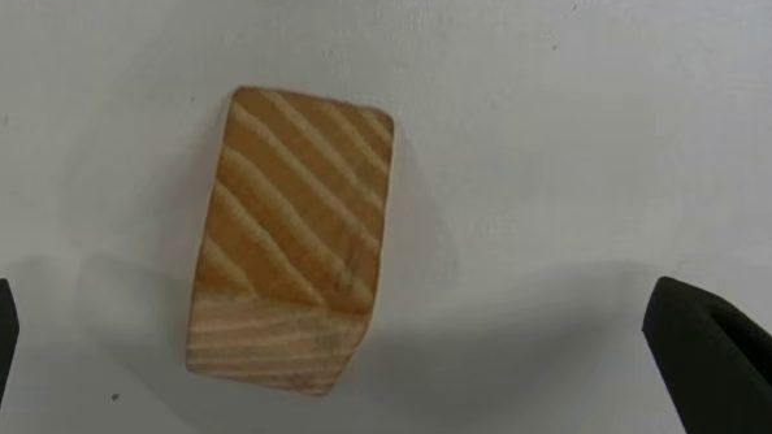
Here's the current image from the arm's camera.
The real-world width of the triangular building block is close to 2.6 cm.
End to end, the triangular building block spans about 4.7 cm.
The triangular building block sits 11.9 cm from the camera.
